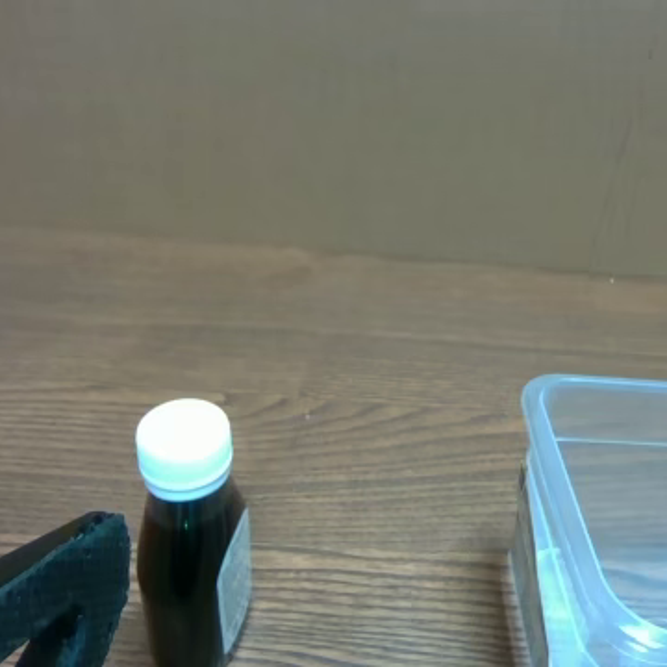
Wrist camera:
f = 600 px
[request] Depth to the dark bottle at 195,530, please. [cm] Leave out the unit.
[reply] 19.9
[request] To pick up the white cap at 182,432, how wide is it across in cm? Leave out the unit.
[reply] 2.9
